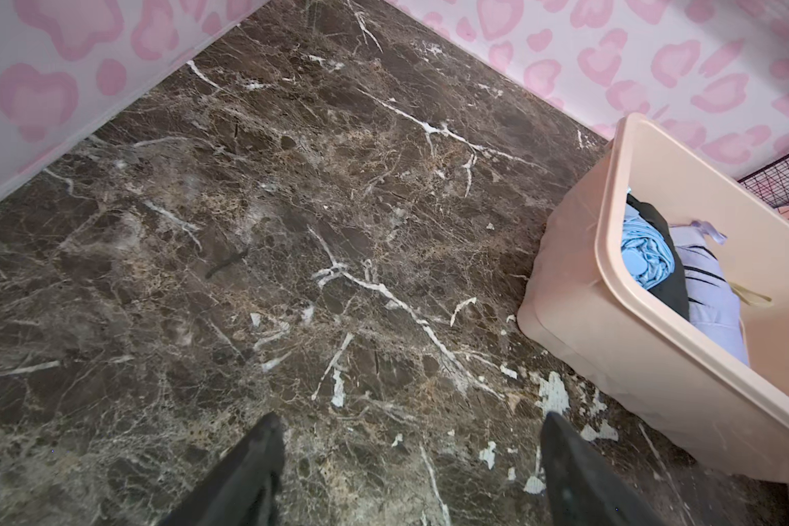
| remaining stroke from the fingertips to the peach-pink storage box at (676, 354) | 11.8 cm |
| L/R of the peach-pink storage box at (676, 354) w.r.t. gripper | Right |
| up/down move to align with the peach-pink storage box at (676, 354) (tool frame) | Down: 9.2 cm |
